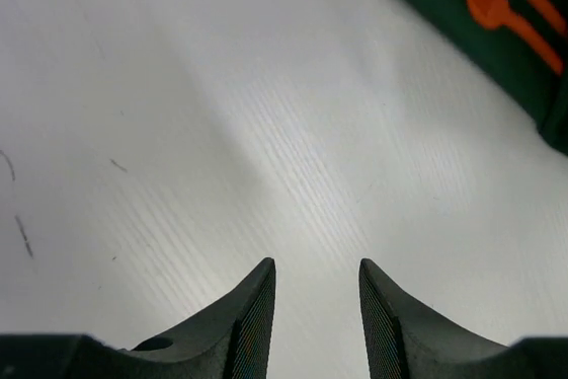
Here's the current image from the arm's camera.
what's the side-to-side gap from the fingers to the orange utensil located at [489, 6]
Right by 0.104 meters.
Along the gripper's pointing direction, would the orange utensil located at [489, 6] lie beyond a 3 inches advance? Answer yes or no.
Yes.
